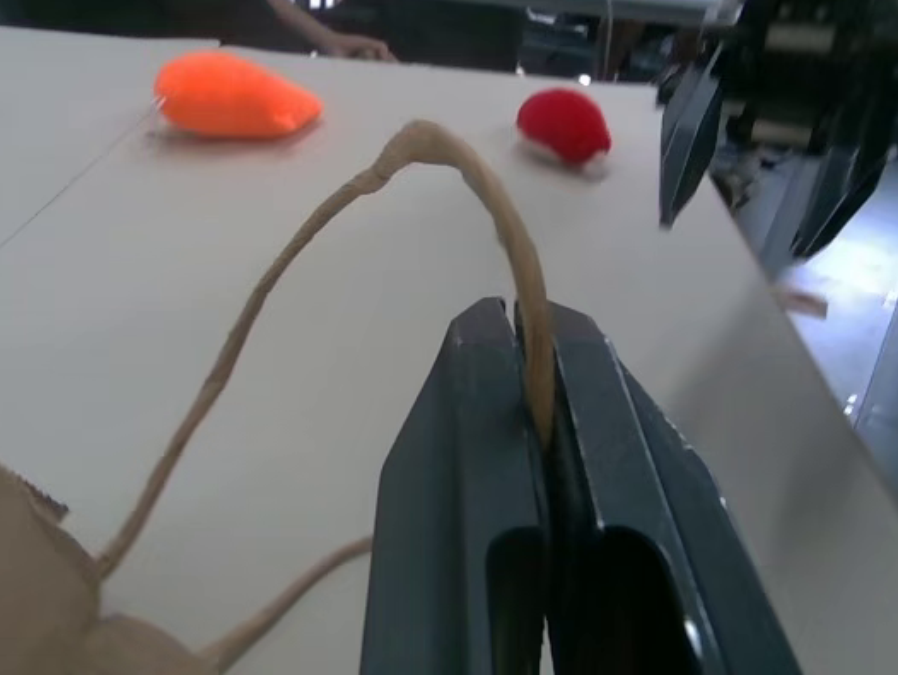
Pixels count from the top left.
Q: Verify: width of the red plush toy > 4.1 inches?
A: No.
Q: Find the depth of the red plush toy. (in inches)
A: 18.8 inches.
